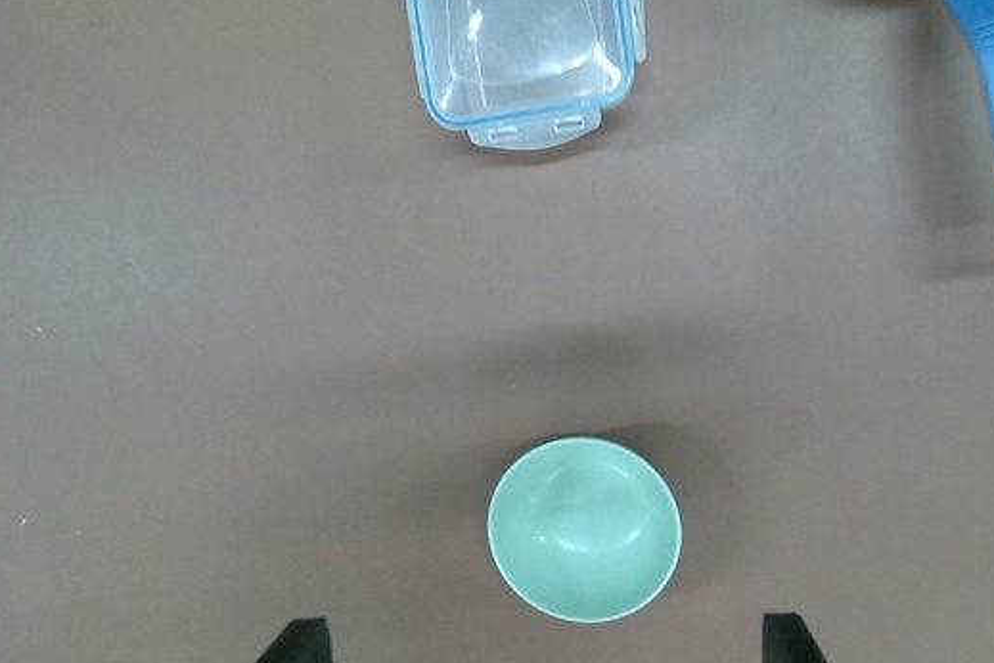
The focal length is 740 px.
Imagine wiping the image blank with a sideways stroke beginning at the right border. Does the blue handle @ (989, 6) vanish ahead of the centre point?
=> Yes.
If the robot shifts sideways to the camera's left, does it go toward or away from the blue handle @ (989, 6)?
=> Away from.
